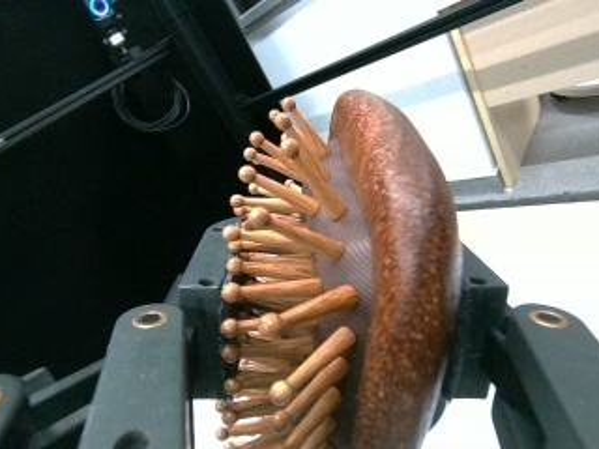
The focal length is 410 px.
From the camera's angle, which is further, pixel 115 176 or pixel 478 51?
pixel 115 176

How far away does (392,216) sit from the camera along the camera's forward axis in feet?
0.224

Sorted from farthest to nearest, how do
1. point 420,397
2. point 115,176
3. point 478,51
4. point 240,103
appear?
1. point 240,103
2. point 115,176
3. point 478,51
4. point 420,397

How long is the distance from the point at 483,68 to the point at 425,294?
4.738 ft

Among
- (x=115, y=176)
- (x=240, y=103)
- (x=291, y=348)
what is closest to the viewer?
(x=291, y=348)

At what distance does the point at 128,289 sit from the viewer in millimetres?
1397

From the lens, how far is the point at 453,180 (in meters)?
1.570

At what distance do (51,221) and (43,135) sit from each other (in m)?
0.265

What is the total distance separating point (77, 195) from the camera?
128.8 cm

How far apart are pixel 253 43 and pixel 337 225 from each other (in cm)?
171.6

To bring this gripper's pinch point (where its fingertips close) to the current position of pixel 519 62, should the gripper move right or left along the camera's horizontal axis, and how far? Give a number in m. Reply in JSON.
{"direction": "right", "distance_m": 0.655}

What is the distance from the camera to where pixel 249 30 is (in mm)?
1593

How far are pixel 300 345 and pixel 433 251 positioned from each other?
0.035 meters

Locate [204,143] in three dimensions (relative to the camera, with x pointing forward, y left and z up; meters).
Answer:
(1.596, 0.374, 0.322)

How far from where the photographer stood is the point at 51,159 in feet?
4.040

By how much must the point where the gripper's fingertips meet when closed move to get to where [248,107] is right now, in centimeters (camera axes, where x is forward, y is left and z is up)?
(140.7, 19.9, 44.5)

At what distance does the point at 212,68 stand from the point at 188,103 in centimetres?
16.9

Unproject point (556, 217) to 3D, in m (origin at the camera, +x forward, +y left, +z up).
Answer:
(0.417, -0.260, 0.007)

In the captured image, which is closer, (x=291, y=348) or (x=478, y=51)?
(x=291, y=348)

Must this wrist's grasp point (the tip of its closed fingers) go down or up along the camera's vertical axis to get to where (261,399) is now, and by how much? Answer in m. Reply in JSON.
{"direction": "down", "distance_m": 0.030}

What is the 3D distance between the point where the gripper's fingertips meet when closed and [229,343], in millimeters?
42

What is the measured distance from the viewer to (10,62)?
1155 millimetres

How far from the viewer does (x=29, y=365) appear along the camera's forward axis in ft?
3.904

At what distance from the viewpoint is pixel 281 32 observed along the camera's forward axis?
1.529 metres

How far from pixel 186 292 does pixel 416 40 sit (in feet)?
3.582

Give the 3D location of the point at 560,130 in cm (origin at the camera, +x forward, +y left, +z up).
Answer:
(161.6, -102.4, 37.1)

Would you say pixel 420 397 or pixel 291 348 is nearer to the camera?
pixel 420 397
